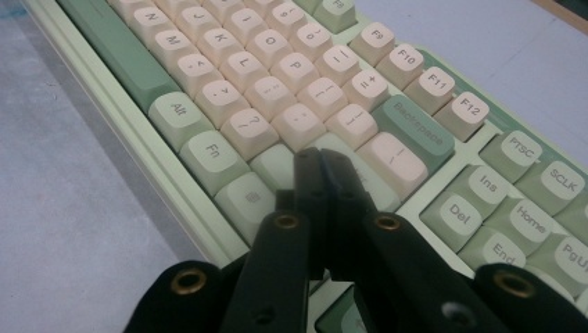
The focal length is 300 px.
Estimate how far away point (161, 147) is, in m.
0.116
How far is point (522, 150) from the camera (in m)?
0.126
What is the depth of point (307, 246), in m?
0.065
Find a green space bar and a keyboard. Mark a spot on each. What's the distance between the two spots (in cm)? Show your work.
Green space bar: at (143, 78), depth ≈ 12.3 cm
Keyboard: at (229, 82), depth ≈ 13.5 cm
Difference in the image plane ≈ 3.3 cm
Depth difference = 13.5 − 12.3 = 1.2 cm
Total distance = √(difference in the image plane² + depth difference²) = √(3.3² + 1.2²) = 3.5 cm
